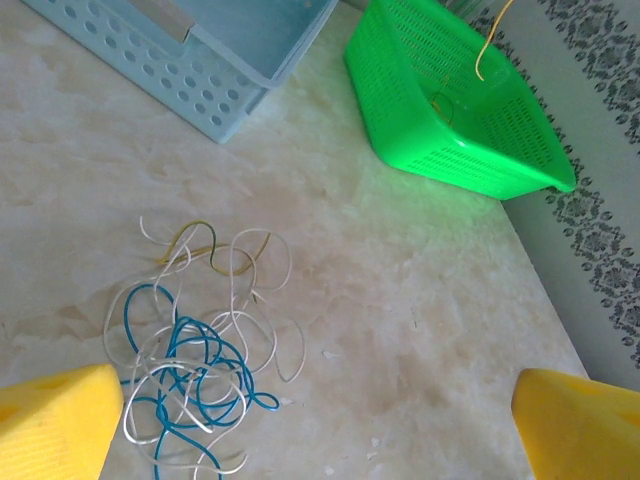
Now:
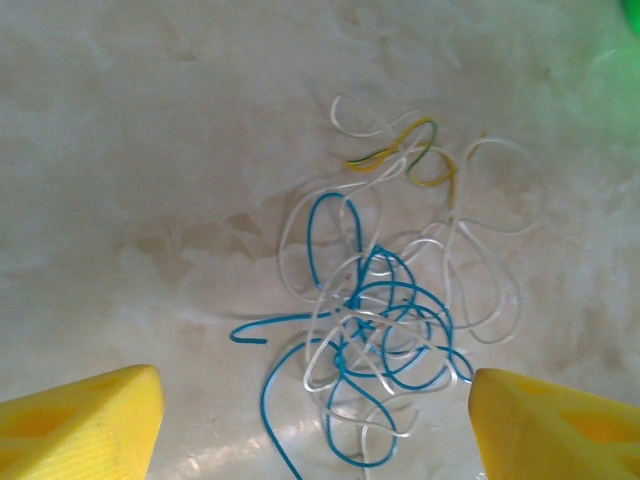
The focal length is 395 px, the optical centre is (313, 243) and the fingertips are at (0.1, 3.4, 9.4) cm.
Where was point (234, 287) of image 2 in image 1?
[62, 363]
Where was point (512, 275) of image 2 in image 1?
[323, 335]
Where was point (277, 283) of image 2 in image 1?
[103, 357]
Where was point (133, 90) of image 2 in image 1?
out of view
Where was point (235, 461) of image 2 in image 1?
out of view
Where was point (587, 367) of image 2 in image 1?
[412, 405]
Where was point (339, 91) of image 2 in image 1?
[151, 216]
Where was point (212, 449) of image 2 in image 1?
out of view
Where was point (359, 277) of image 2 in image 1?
[171, 342]
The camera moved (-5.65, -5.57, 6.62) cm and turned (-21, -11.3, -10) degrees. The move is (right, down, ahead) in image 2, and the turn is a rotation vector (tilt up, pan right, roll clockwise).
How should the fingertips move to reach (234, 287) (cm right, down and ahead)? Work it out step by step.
In image 1: (62, 363)
Lens distortion: small
With the camera's turn undone = (62, 363) rotated by (21, 11.3, 10) degrees = (162, 177)
Disparity in y = 177 − 287 = -110 px
Pixels from centre = 177 − 243 = -66 px
Depth = (focal length × move down − pixels from centre × move ahead) / disparity = (395 × (-5.57) − (-66) × 6.62) / (-110) = (-2200.15 − (-436.92)) / (-110) = -1763.23 / (-110) = 16.0 cm
Right of the camera = (x − centre x) × depth / focal length = (234 − 313) × 16.0 / 395 = -3.2 cm
Down from the camera = (y − centre y) × depth / focal length = (287 − 243) × 16.0 / 395 = 1.8 cm
From the fingertips = (right, down, depth) − fingertips = (-3.2, 1.8, 16.0) − (0.1, 3.4, 9.4) = (-3.3, -1.6, 6.6) cm
Is that point where the fingertips would close? no
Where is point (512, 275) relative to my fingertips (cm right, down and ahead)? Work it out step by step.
In image 1: (323, 335)
Lens distortion: small
With the camera's turn undone = (323, 335) rotated by (21, 11.3, 10) degrees = (398, 196)
Disparity in x = 398 − 512 = -114 px
Pixels from centre = 398 − 313 = 85 px
Depth = (focal length × move right − pixels from centre × move ahead) / disparity = (395 × (-5.65) − 85 × 6.62) / (-114) = (-2231.75 − 562.7) / (-114) = -2794.45 / (-114) = 24.5 cm
Right of the camera ≈ 12.5 cm
Down from the camera ≈ 2.0 cm
From the fingertips = (right, down, depth) − fingertips = (12.5, 2.0, 24.5) − (0.1, 3.4, 9.4) = (12.4, -1.4, 15.1) cm
Is that point where the fingertips would close? no
